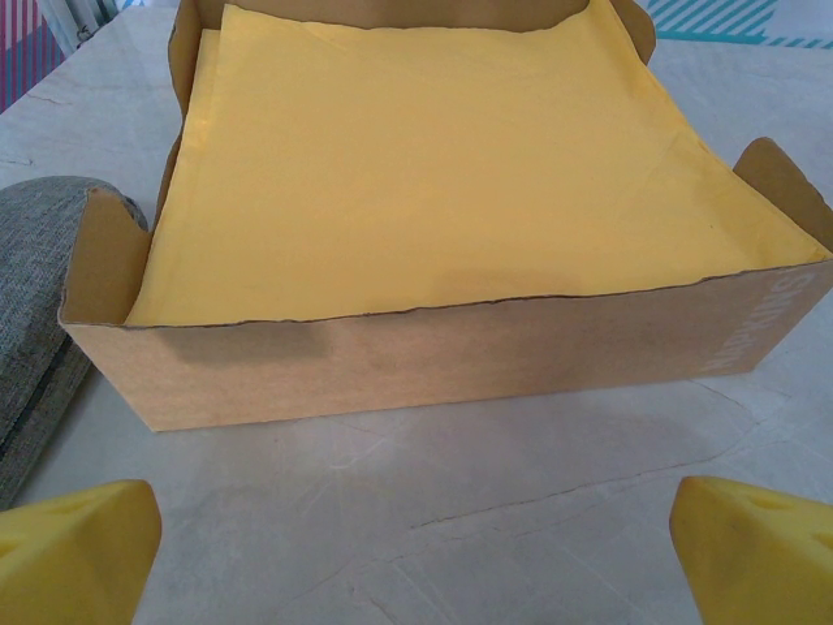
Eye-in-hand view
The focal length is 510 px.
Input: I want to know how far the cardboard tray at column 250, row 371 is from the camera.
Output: 13.4 centimeters.
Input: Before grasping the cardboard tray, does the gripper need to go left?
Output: Yes.
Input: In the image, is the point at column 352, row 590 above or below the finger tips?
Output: Below.
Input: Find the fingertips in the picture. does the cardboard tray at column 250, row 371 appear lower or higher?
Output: Higher.
